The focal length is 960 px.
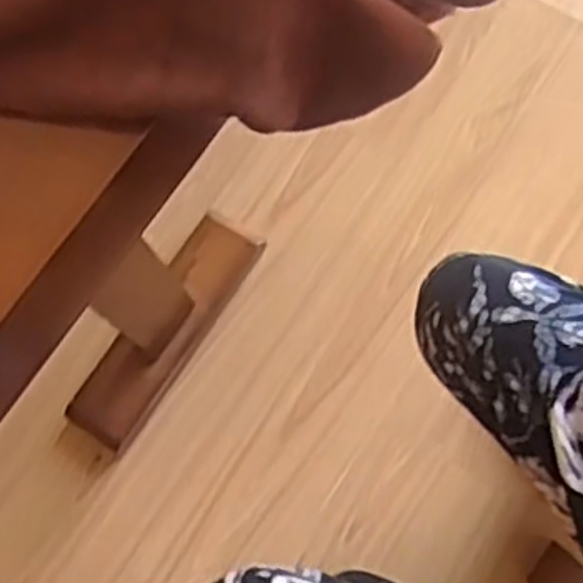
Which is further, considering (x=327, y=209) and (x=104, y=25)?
(x=327, y=209)

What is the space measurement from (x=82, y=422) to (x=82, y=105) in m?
0.714

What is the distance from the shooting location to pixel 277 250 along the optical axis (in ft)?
3.613

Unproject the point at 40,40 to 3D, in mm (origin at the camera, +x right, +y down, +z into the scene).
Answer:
(-100, -100, 381)

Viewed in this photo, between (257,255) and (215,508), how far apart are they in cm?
27.4

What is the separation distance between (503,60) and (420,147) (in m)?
0.160

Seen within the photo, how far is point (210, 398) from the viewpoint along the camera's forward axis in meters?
1.060

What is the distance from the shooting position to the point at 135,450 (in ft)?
3.487

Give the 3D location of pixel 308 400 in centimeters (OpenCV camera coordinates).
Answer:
(2.0, 11.6, 106.8)

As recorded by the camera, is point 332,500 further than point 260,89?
Yes

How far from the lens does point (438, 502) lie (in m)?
1.027

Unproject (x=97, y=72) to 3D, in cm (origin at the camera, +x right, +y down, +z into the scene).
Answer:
(-7.8, -8.9, 38.6)

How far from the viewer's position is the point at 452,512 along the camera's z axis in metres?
1.021

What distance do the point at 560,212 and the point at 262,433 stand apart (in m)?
0.434

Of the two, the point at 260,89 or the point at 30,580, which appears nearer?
the point at 260,89

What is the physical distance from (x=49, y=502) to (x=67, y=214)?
734mm

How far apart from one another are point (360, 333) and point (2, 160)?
2.347 ft

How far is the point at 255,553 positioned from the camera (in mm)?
1026

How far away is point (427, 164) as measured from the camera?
3.697ft

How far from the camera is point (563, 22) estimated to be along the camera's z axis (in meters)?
1.165

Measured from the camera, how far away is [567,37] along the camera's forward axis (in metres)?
1.165
